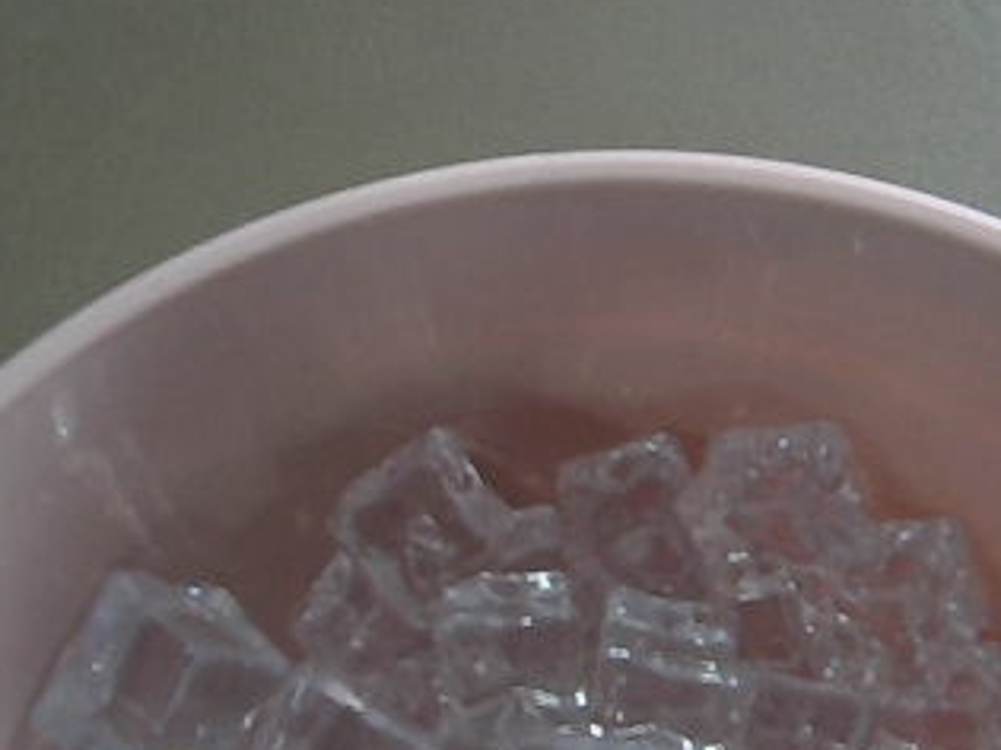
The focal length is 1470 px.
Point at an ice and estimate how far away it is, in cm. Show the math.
Pixel: (150, 697)
Endpoints: (74, 637), (243, 740)
Span in pixels = √((243 - 74)² + (740 - 637)²) = 198 px
True span ≈ 2.7 cm
Depth = focal length × true span / span in pixels = 1470 × 2.7 / 198 = 20.0 cm
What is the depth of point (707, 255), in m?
0.16
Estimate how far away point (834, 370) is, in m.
0.18
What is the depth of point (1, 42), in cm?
26.0
